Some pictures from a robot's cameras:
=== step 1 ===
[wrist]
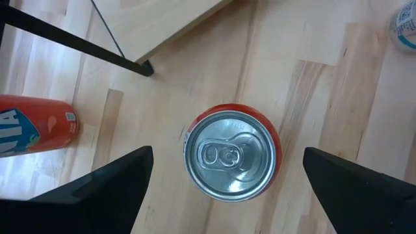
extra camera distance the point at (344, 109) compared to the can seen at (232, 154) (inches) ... 4.0
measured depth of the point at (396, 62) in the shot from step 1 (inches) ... 8.6
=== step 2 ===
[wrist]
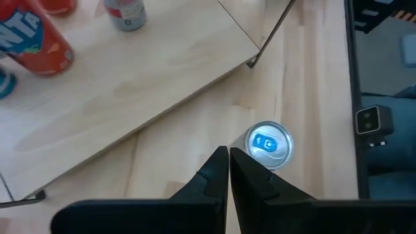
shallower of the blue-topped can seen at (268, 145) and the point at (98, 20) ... blue-topped can seen at (268, 145)
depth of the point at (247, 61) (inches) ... 13.8
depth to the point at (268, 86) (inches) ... 15.3
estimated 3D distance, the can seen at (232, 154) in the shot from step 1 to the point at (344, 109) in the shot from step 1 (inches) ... 6.7
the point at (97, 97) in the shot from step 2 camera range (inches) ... 11.9
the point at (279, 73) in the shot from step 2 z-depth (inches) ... 15.8
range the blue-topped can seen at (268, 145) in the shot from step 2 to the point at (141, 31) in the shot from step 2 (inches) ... 10.6
